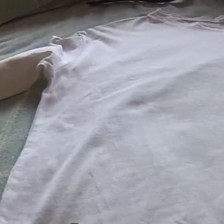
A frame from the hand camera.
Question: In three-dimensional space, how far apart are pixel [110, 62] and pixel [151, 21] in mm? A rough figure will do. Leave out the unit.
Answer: 155

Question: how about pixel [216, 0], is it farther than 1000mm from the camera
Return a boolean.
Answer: false

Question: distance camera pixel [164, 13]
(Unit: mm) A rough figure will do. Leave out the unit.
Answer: 481

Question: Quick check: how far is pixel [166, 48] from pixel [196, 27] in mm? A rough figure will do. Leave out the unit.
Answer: 92

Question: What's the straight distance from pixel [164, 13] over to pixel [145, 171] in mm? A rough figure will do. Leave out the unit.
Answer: 366

